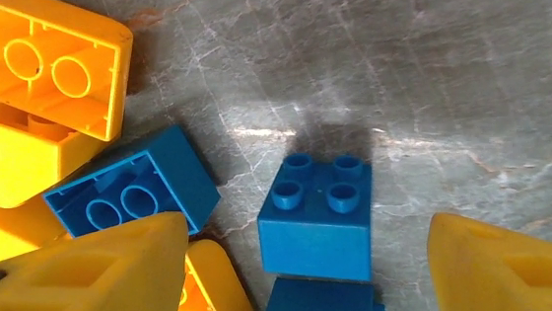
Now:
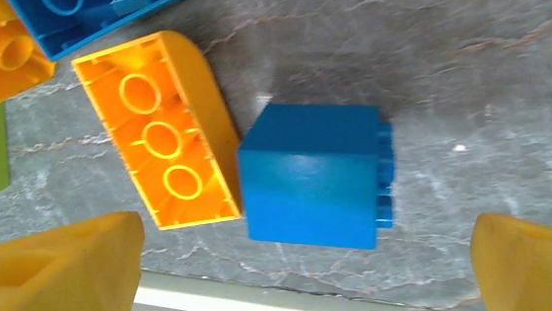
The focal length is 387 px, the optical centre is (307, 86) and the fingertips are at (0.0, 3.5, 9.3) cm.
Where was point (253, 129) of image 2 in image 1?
[269, 308]
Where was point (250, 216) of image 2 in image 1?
out of view
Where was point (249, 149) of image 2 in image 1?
out of view
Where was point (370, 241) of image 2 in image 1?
out of view
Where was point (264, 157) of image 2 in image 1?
out of view
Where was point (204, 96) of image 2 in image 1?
[223, 286]
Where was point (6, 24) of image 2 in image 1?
[57, 238]
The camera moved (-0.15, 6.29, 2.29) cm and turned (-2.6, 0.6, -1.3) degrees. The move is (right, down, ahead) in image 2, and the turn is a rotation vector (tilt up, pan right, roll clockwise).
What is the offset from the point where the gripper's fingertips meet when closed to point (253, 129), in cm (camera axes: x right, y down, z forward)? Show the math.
In image 1: (269, 308)
Lens distortion: small
With the camera's turn undone = (269, 308) rotated by (2.6, -0.6, 1.3) degrees = (261, 285)
Shift in y = 285 − 129 = 156 px
Pixels from centre = 285 − 86 = 199 px
Depth = (focal length × move down − pixels from centre × move ahead) / shift = (387 × 6.29 − 199 × 2.29) / 156 = (2434.23 − 455.71) / 156 = 1978.52 / 156 = 12.7 cm
Right of the camera = (x − centre x) × depth / focal length = (253 − 307) × 12.7 / 387 = -1.8 cm
Down from the camera = (y − centre y) × depth / focal length = (129 − 86) × 12.7 / 387 = 1.4 cm
From the fingertips = (right, down, depth) − fingertips = (-1.8, 1.4, 12.7) − (0.0, 3.5, 9.3) = (-1.8, -2.1, 3.4) cm
Between the fingers? no
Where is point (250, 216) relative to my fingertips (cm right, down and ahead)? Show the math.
In image 1: out of view, so can't triangulate
Depth by eye ≈ 11.3 cm
Right of the camera = (x − centre x) × depth / focal length = (250 − 307) × 11.3 / 387 = -1.7 cm
Down from the camera = (y − centre y) × depth / focal length = (216 − 86) × 11.3 / 387 = 3.8 cm
From the fingertips = (right, down, depth) − fingertips = (-1.7, 3.8, 11.3) − (0.0, 3.5, 9.3) = (-1.7, 0.3, 2.0) cm
Between the fingers? no
